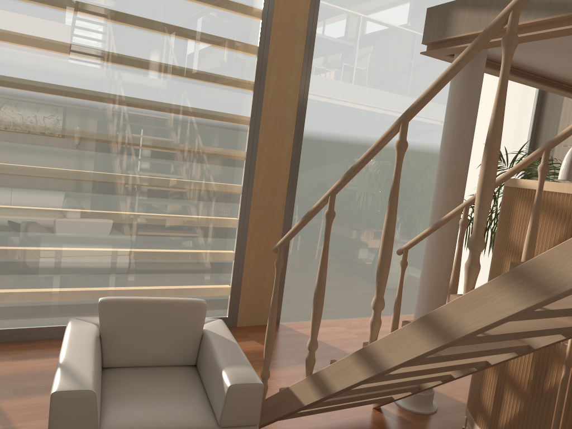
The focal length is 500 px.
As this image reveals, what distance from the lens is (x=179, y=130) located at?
4.06m

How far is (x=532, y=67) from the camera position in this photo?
3.63m

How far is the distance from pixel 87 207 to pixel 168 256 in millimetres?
772

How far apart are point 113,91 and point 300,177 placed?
71.9 inches

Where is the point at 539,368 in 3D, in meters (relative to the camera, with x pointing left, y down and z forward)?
(-1.30, 0.79, 2.54)

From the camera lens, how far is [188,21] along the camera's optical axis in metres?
3.97

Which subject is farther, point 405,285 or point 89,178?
point 405,285

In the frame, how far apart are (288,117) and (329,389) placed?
2862mm

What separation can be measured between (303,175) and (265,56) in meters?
1.14

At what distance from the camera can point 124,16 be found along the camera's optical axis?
3.73 metres

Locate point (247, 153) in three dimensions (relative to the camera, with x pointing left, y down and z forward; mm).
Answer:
(344, -542, 4391)

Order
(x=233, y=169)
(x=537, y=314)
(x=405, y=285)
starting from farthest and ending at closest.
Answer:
(x=405, y=285) > (x=233, y=169) > (x=537, y=314)

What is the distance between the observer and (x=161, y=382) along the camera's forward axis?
249 centimetres

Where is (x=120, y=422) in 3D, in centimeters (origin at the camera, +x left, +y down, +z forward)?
(71, 89, 212)

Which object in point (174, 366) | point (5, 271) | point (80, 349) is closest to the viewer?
point (80, 349)

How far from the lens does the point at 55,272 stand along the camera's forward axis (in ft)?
12.4

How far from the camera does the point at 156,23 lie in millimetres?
3847

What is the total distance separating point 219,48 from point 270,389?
273 cm

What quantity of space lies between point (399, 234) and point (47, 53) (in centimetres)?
378

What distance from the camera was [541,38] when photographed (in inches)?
105

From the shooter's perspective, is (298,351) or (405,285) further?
(405,285)

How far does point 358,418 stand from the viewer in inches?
126

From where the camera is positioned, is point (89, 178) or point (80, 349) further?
point (89, 178)
